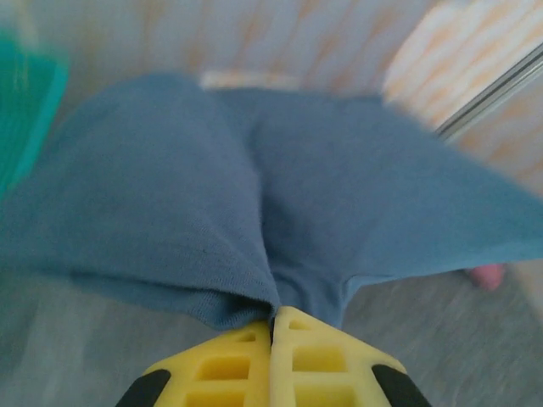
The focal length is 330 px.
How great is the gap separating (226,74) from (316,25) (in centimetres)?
16.2

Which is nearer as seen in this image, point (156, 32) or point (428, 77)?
point (156, 32)

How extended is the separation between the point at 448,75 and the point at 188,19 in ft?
1.82

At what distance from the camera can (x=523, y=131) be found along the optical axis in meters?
0.74

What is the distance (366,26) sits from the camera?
1.779 feet

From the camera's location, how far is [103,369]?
0.36 meters

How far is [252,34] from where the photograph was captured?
503 millimetres

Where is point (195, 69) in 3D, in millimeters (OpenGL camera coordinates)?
(-116, 217, -536)

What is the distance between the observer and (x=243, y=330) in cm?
7.9

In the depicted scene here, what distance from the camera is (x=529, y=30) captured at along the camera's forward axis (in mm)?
644

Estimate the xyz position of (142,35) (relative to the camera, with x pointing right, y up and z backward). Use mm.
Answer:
(-173, 236, -461)

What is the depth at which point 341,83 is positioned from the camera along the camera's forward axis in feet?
2.13

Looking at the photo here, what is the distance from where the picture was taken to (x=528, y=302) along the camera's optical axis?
0.69 m

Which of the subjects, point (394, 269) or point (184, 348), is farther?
point (184, 348)

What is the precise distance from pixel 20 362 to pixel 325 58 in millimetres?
597

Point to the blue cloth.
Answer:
(254, 195)

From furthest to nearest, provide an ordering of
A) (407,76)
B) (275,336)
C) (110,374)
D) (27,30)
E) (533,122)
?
(533,122)
(407,76)
(27,30)
(110,374)
(275,336)

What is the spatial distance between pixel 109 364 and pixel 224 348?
1.198ft
